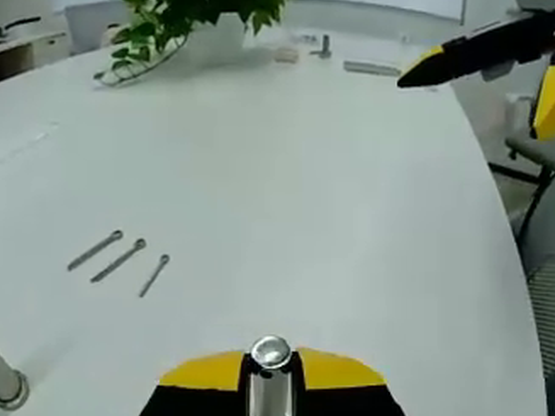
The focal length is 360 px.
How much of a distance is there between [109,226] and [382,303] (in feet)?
0.70

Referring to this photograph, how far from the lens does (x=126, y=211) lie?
0.939ft

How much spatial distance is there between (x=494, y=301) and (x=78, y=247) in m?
0.31

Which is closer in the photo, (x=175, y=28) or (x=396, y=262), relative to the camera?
(x=396, y=262)

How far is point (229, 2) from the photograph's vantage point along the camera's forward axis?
26.68 inches

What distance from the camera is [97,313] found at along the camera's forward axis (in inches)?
7.64

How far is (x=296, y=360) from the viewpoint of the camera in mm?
107

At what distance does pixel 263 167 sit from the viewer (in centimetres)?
36.3

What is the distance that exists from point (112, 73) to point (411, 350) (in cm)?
70.1

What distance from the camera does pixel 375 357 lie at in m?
0.18

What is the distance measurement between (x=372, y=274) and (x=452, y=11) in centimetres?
231.7

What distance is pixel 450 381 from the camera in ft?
0.55

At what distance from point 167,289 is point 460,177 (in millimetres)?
331

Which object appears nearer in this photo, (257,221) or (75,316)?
(75,316)

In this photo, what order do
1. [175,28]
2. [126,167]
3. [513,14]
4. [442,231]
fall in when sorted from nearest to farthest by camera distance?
1. [513,14]
2. [442,231]
3. [126,167]
4. [175,28]

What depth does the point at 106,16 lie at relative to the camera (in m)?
1.41

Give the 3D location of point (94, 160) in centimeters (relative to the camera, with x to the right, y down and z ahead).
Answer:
(-20.6, -5.2, 36.4)

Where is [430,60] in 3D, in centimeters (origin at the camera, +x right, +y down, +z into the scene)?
(11.9, -11.3, 24.3)

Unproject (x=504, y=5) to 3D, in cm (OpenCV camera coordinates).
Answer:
(145.7, -125.1, 166.3)

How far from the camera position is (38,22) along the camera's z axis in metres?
2.83

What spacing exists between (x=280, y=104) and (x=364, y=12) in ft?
6.50

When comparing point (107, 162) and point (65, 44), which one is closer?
point (107, 162)

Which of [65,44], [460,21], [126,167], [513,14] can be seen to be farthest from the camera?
[65,44]
